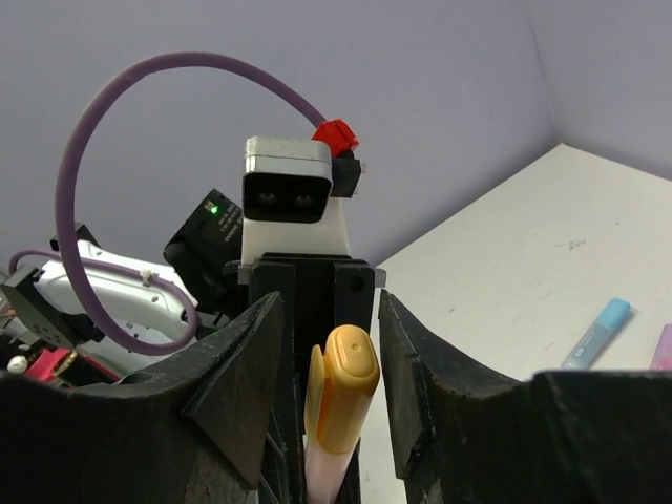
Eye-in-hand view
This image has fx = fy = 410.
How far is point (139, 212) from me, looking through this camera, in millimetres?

721 millimetres

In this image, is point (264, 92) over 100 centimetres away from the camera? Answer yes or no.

No

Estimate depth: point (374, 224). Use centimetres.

85.2 centimetres

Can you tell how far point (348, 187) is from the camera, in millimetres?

219 millimetres

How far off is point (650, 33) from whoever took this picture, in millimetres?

536 millimetres

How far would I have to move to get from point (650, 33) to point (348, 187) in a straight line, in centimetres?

56.9 centimetres

